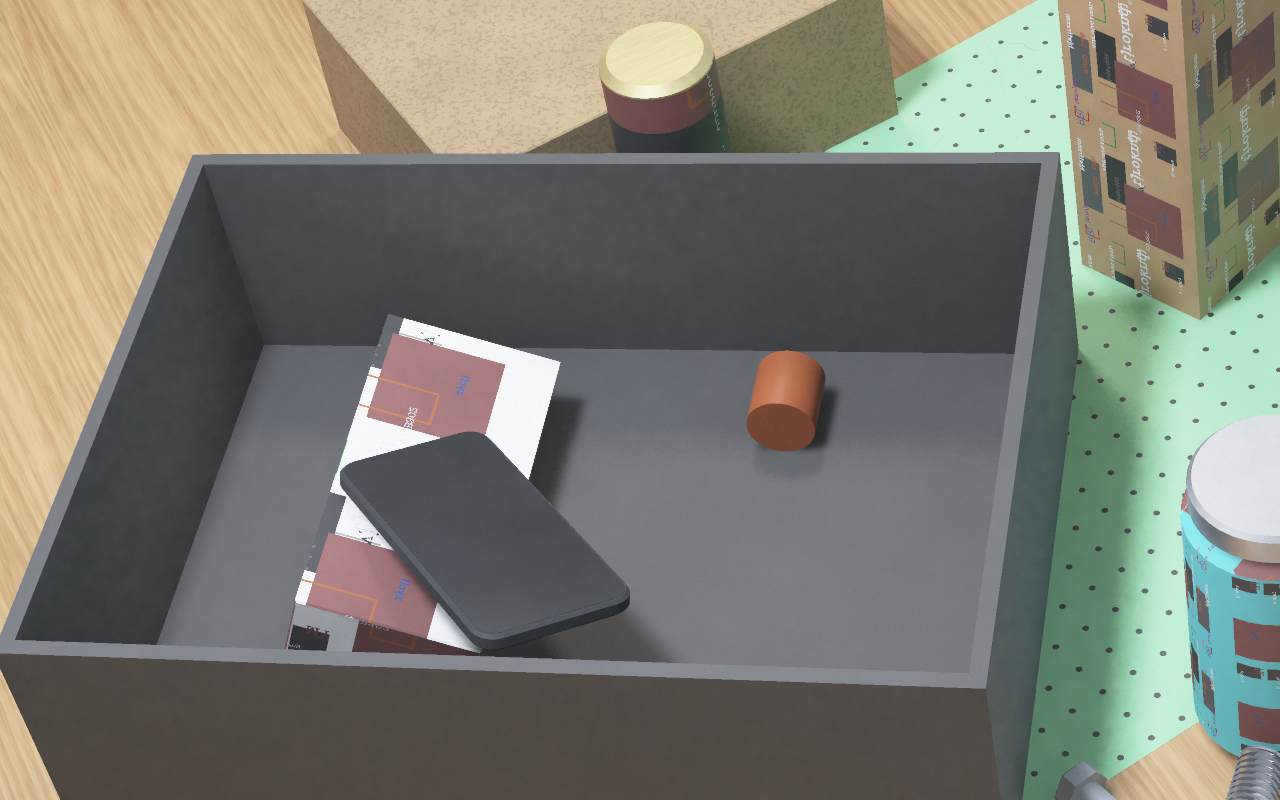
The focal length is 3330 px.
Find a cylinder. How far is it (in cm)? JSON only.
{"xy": [786, 401], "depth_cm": 148.7}
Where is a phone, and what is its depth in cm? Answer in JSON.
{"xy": [484, 540], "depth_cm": 139.9}
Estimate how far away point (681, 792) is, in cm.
132.2
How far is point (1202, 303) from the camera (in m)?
1.521
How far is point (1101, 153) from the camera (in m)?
1.500
